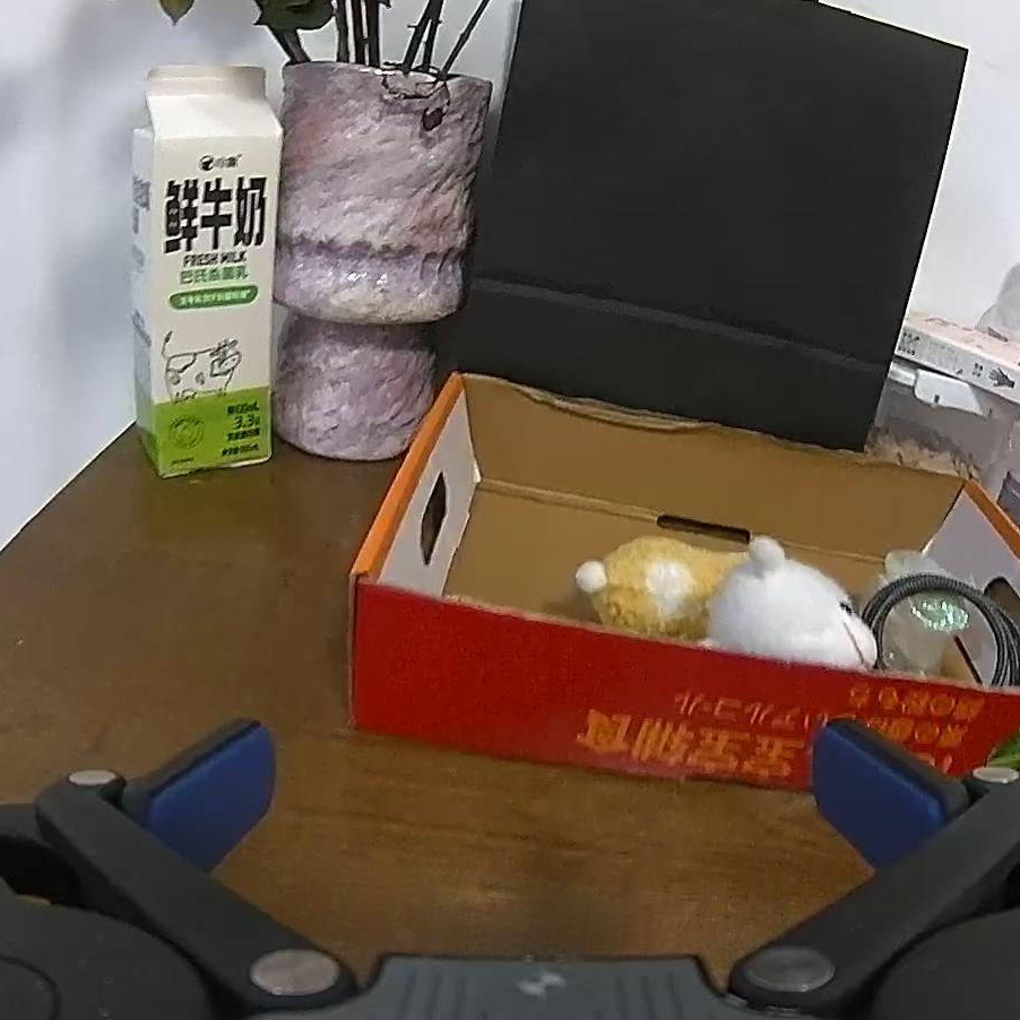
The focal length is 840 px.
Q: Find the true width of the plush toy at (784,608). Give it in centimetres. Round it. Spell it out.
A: Three centimetres.
